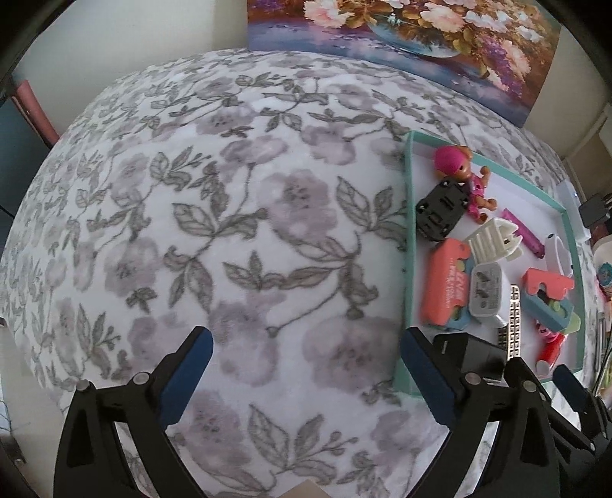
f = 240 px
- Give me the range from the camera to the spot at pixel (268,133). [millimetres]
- 222 mm from the camera.
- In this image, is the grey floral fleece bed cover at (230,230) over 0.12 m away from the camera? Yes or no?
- Yes.
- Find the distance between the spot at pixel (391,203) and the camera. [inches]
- 7.6 in.
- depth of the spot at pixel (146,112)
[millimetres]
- I'd say 258 mm.
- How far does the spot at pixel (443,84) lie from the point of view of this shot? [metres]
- I'd say 0.286 m.
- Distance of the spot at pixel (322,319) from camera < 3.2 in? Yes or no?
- No.
